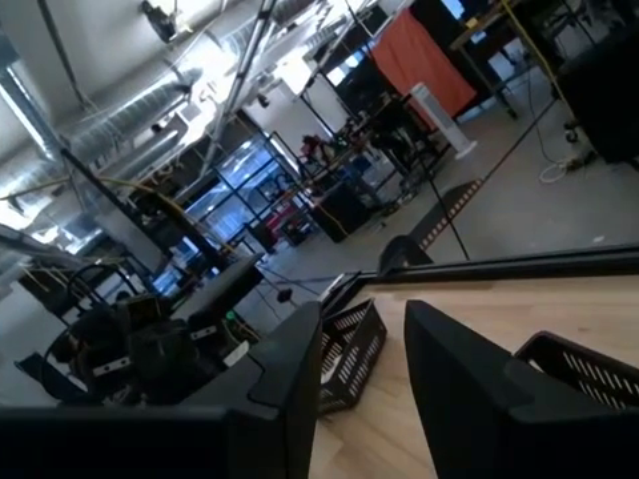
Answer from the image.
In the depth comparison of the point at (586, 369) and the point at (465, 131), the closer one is the point at (586, 369).
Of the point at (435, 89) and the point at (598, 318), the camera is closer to the point at (598, 318).
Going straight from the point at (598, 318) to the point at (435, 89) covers 4.17 m.
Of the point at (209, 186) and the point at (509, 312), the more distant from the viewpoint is the point at (209, 186).
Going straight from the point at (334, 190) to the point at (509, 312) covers 4.66 m.
